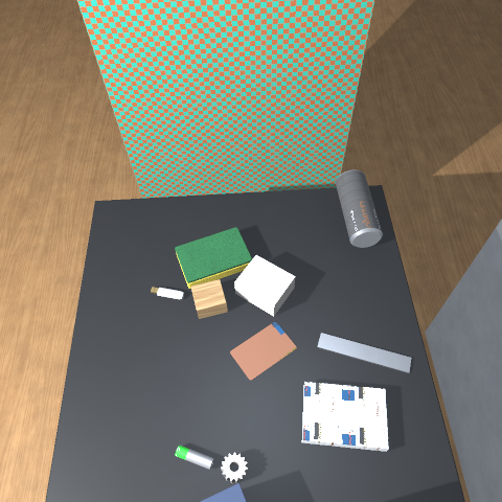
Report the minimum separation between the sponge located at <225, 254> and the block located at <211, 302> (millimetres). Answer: 12
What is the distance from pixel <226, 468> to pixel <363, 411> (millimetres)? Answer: 196
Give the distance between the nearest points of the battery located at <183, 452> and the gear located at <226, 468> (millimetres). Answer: 11
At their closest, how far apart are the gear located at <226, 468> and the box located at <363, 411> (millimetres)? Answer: 78
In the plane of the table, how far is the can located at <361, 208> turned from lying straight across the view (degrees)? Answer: 85
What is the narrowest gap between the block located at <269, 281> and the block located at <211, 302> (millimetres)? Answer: 20
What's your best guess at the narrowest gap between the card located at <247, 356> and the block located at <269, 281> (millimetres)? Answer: 9
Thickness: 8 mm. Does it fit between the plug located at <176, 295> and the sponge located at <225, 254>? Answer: yes
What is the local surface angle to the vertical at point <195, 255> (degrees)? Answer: 90
